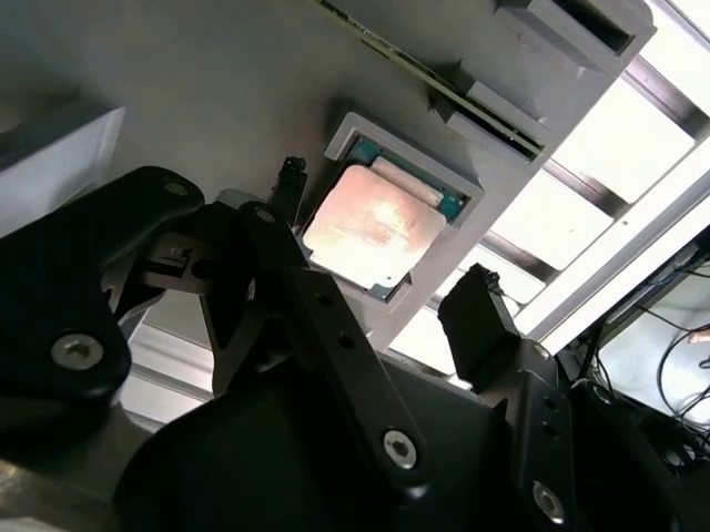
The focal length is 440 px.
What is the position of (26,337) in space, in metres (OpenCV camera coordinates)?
(-0.043, 0.010, 0.058)

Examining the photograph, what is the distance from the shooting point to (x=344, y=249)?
16.8 cm

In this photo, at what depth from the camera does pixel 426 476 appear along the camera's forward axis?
0.061 m

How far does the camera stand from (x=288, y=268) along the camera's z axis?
0.092m

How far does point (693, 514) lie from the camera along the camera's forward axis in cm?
8.0

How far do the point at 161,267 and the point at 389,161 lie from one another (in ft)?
0.280

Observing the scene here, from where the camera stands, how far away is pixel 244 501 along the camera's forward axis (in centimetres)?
5.5

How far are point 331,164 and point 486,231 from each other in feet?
0.224

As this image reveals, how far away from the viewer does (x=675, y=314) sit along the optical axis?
1.121m

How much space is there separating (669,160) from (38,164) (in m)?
0.215

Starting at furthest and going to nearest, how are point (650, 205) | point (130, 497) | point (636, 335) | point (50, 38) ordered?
point (636, 335)
point (650, 205)
point (50, 38)
point (130, 497)

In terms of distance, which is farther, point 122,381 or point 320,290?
point 320,290

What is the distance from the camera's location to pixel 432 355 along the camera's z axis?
0.227 m

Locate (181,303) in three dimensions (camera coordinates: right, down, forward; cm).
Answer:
(-7.8, 1.8, 19.9)

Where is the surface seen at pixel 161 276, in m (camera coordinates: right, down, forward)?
(-0.042, 0.003, 0.096)

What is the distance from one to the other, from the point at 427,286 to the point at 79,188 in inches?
5.48

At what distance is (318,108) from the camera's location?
0.496 feet

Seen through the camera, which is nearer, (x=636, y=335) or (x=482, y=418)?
(x=482, y=418)

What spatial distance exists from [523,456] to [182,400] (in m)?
0.216

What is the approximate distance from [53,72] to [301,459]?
15.4 centimetres

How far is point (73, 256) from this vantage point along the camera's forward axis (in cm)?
7.3

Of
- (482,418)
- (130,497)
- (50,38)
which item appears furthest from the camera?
(50,38)

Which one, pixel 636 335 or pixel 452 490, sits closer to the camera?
pixel 452 490
